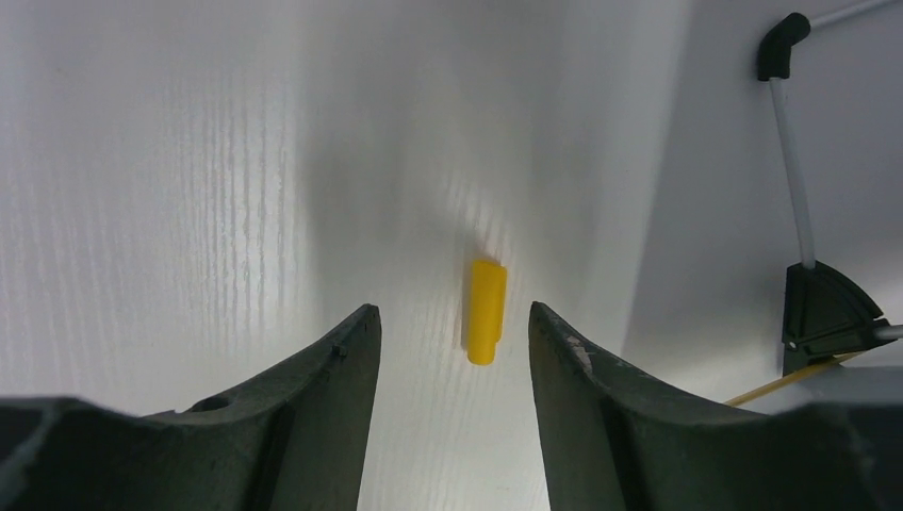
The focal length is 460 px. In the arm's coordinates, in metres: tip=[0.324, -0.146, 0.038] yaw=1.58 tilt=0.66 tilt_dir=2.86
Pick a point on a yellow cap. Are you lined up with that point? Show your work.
Yellow cap: pixel (490, 274)
Spot straight below the gripper: (437, 288)
Gap right in the image ≈ 0.020 m
Gap up in the image ≈ 0.006 m
Image right, in the arm's axes = (cos(yaw), sin(yaw)) = (cos(1.58), sin(1.58)) = (-0.009, 1.000)
Image up, in the arm's axes = (-sin(yaw), cos(yaw)) = (-1.000, -0.009)
Move = gap right · image right + gap up · image up = 0.020 · (-0.009, 1.000) + 0.006 · (-1.000, -0.009) = (-0.006, 0.020) m
Target = tip + move = (0.324, -0.146) + (-0.006, 0.020) = (0.318, -0.126) m
Length of the move = √((-0.006)² + 0.020²) = 0.021 m
Lined up (within 0.02 m)? 0.021 ≥ 0.02, so no
